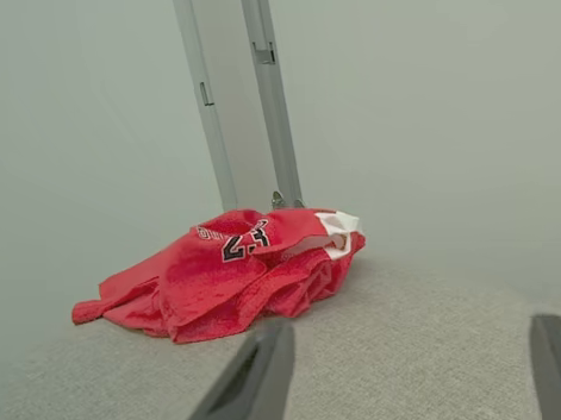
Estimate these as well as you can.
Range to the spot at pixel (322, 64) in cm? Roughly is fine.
Approximately 96 centimeters
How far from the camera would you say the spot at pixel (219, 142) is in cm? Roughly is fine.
Approximately 106 centimeters
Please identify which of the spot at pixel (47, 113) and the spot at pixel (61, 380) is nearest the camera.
The spot at pixel (61, 380)
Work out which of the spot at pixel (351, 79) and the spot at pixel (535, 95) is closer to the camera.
The spot at pixel (535, 95)
